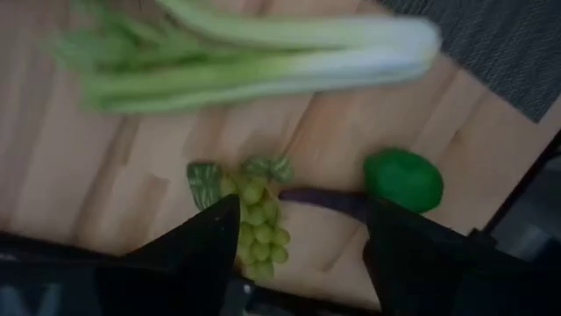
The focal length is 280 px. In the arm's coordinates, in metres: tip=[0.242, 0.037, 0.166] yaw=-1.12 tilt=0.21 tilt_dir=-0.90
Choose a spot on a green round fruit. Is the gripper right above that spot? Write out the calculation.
Green round fruit: pixel (403, 179)
Spot straight below the gripper: (256, 126)
Offset right in the image: about 0.144 m
Offset up in the image: about -0.054 m
Image right, in the arm's axes = (cos(yaw), sin(yaw)) = (cos(-1.12), sin(-1.12)) = (0.436, -0.900)
Image up, in the arm's axes = (-sin(yaw), cos(yaw)) = (0.900, 0.436)
Move = offset right * image right + offset up * image up = 0.144 * (0.436, -0.900) + (-0.054) * (0.900, 0.436) = (0.014, -0.153) m
Target = tip + move = (0.242, 0.037) + (0.014, -0.153) = (0.256, -0.116) m
Distance to move = sqrt(0.014^2 + (-0.153)^2) = 0.154 m
Lined up (within 0.02 m)? 0.154 >= 0.02, so no
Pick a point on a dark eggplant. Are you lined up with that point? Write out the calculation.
Dark eggplant: pixel (324, 201)
Spot straight below the gripper: (256, 126)
Offset right in the image: about 0.074 m
Offset up in the image: about -0.088 m
Image right, in the arm's axes = (cos(yaw), sin(yaw)) = (cos(-1.12), sin(-1.12)) = (0.436, -0.900)
Image up, in the arm's axes = (-sin(yaw), cos(yaw)) = (0.900, 0.436)
Move = offset right * image right + offset up * image up = 0.074 * (0.436, -0.900) + (-0.088) * (0.900, 0.436) = (-0.047, -0.105) m
Target = tip + move = (0.242, 0.037) + (-0.047, -0.105) = (0.195, -0.068) m
Distance to move = sqrt((-0.047)^2 + (-0.105)^2) = 0.115 m
Lined up (within 0.02 m)? 0.115 >= 0.02, so no
